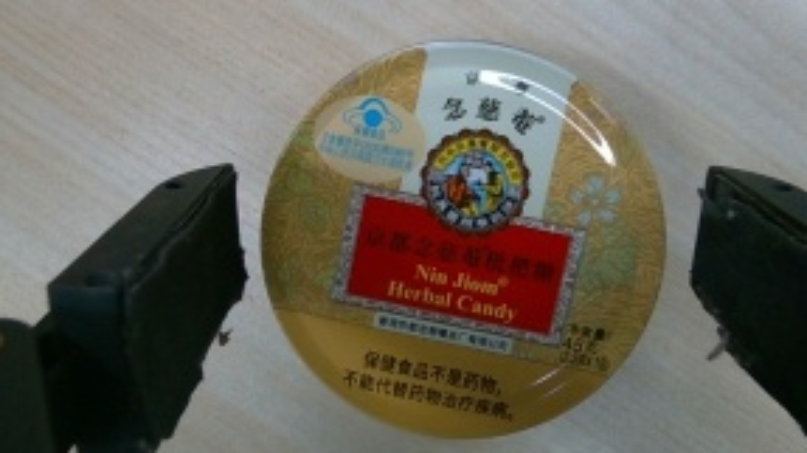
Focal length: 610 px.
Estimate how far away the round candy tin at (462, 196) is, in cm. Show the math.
Real span ≈ 6.8 cm
Edges: (462, 43), (462, 434)
Apparent span = 434 - 43 = 391 px
Depth = focal length · real span / apparent span = 610 · 6.8 / 391 = 10.6 cm
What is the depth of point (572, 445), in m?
0.132
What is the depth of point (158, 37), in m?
0.127
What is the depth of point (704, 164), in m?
0.125
